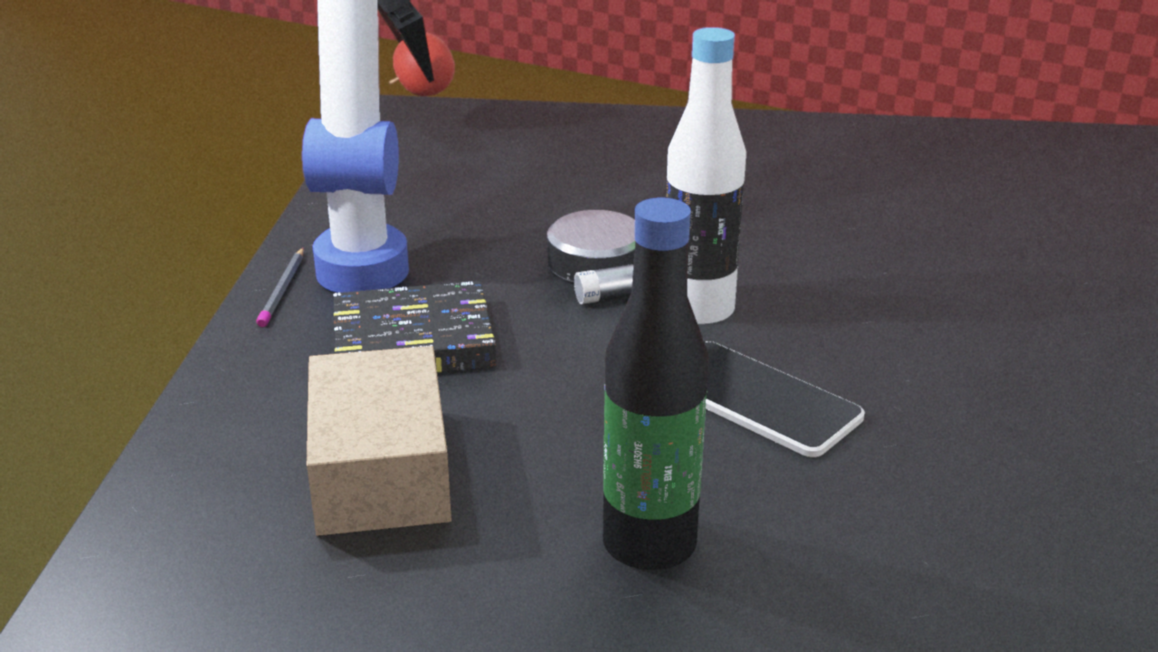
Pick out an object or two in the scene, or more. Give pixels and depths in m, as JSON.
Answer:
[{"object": "phone", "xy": [776, 403], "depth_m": 0.939}, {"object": "can", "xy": [590, 243], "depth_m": 1.096}]

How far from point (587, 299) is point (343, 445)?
313mm

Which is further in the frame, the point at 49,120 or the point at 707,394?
the point at 49,120

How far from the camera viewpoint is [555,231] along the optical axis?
1114mm

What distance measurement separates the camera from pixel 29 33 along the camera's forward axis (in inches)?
177.30

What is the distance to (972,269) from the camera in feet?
3.710

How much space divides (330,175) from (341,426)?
284 mm

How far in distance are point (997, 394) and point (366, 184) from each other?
1.691 feet

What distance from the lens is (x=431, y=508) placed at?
32.59 inches

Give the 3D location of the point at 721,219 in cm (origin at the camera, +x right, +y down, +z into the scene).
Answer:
(11.1, -8.2, 100.5)

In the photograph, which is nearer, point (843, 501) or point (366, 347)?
point (843, 501)

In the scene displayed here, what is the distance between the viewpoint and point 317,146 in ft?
3.391

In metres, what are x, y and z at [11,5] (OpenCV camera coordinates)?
(-2.093, -1.179, 4.776)

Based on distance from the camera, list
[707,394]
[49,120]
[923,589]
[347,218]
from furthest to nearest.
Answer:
[49,120] → [347,218] → [707,394] → [923,589]

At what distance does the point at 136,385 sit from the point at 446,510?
1969 mm

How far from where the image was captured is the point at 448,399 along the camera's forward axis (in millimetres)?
956

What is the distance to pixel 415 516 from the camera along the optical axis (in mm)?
829

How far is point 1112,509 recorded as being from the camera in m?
0.849
